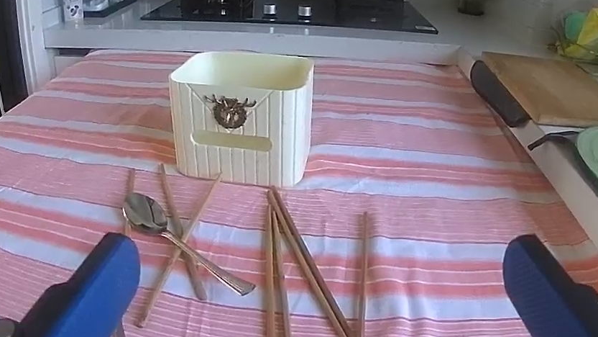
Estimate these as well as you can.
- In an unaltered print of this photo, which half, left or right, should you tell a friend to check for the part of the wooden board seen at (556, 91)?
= right
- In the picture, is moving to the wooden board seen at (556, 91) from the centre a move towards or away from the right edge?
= towards
